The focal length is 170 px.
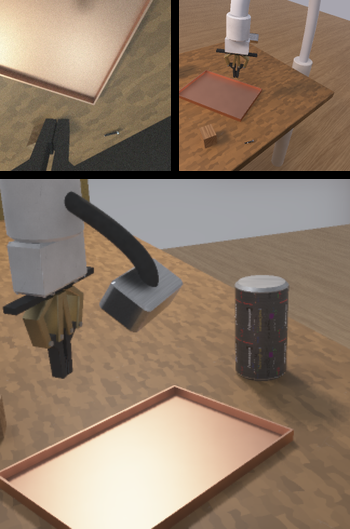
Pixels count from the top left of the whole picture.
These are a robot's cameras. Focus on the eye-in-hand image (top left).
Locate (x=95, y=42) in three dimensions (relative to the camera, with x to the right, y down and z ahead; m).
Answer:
(0.011, -0.049, 0.193)

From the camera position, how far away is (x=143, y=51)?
19.9 cm

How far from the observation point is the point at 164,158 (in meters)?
0.488

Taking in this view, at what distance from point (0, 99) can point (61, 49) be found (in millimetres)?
130

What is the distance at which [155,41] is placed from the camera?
0.630 feet

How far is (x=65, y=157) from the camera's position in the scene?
0.280ft

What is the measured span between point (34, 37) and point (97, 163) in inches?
24.12

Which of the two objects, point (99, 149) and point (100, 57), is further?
point (99, 149)

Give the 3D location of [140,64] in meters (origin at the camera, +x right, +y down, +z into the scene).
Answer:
(0.069, -0.027, 0.210)

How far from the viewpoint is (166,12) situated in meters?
0.173

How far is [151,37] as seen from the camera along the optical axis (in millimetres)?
190

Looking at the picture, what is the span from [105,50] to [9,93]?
0.502ft

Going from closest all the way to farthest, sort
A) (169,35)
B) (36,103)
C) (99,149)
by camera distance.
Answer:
(169,35) → (36,103) → (99,149)

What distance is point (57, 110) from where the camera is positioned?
0.264m

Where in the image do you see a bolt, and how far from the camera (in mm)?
(112, 133), 283 mm

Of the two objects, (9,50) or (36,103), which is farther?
(36,103)

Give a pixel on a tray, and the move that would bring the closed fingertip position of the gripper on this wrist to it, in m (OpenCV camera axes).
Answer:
(56, 42), offset (-0.016, -0.077, 0.084)

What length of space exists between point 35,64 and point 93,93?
87 millimetres

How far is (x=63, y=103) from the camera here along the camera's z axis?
10.02 inches
